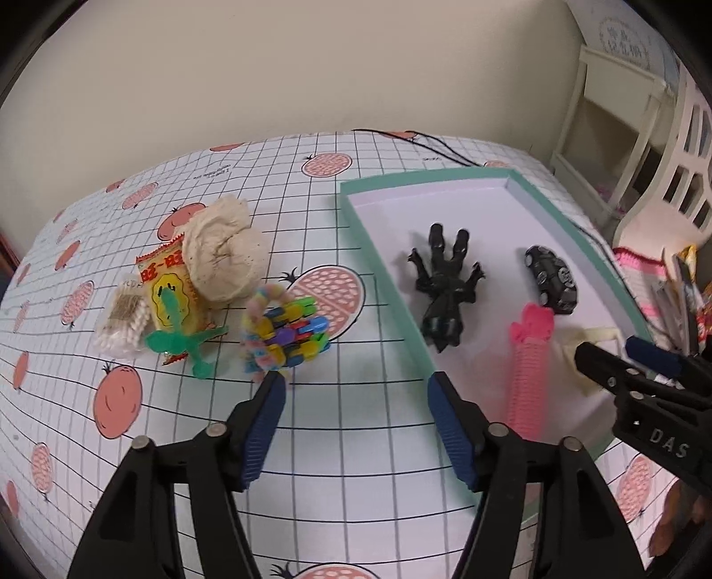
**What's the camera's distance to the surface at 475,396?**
158 mm

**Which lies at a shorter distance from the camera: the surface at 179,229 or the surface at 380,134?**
the surface at 179,229

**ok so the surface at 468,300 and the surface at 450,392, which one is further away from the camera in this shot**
the surface at 468,300

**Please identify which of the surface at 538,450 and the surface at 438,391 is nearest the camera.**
the surface at 538,450

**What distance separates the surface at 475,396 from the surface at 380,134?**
400 mm

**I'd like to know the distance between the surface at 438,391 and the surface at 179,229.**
251 mm

